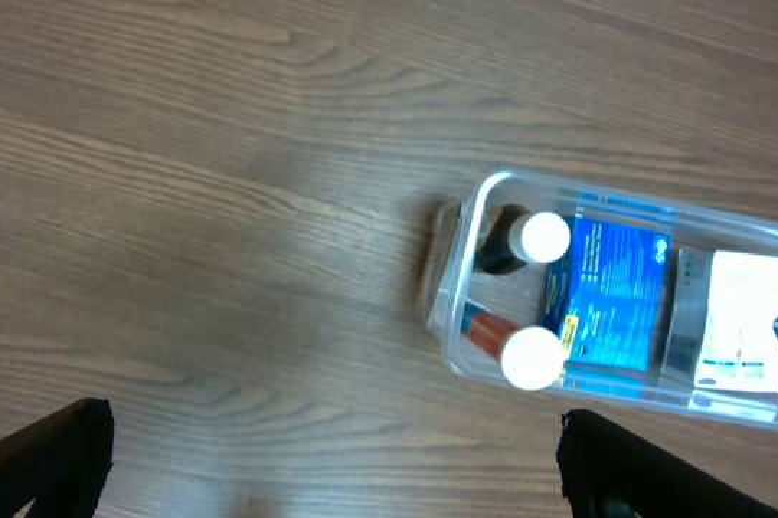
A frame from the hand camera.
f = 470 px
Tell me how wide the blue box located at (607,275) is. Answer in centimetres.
roughly 8.4 centimetres
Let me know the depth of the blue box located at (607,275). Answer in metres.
roughly 0.355 metres
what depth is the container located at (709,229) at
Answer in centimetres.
roughly 31.9 centimetres
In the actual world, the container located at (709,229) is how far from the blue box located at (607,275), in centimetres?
roughly 7.0 centimetres
